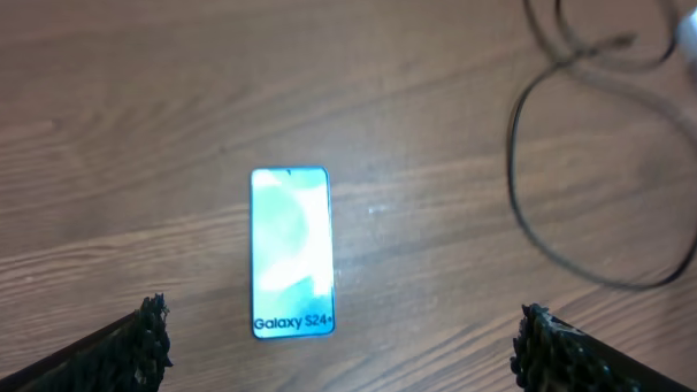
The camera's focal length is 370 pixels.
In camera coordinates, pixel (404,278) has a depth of 14 in.
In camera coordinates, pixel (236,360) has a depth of 13 in.
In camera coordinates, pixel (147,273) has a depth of 13 in.
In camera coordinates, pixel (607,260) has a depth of 16 in.
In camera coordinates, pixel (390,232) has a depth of 15 in.
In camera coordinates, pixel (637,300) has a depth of 16 in.
